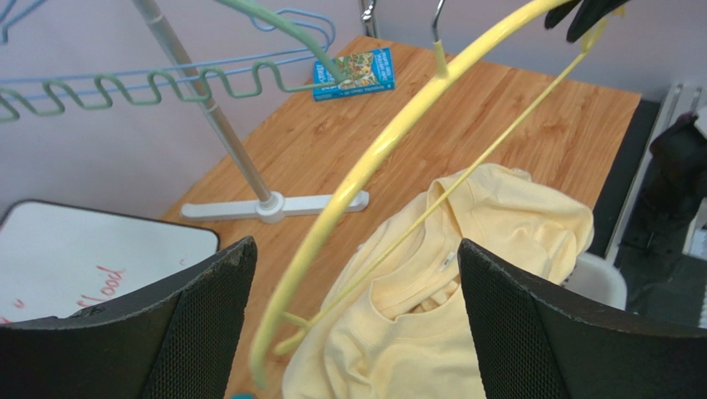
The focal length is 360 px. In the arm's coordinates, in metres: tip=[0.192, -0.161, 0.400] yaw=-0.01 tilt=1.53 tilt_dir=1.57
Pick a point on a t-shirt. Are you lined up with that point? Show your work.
T-shirt: pixel (386, 349)
Going straight down, the gripper lands at: (404, 369)
Gap right in the image ~ -0.013 m
Gap up in the image ~ 0.014 m
Image right, in the arm's axes = (cos(yaw), sin(yaw)) = (cos(-0.01), sin(-0.01)) = (1.000, -0.010)
Image up, in the arm's axes = (-sin(yaw), cos(yaw)) = (0.010, 1.000)
Move = gap right * image right + gap up * image up = -0.013 * (1.000, -0.010) + 0.014 * (0.010, 1.000) = (-0.013, 0.014) m
Goal = tip + move = (0.192, -0.161) + (-0.013, 0.014) = (0.179, -0.147) m
Length of the move = sqrt((-0.013)**2 + 0.014**2) = 0.019 m
Lined up (within 0.02 m)? 0.019 < 0.02, so yes
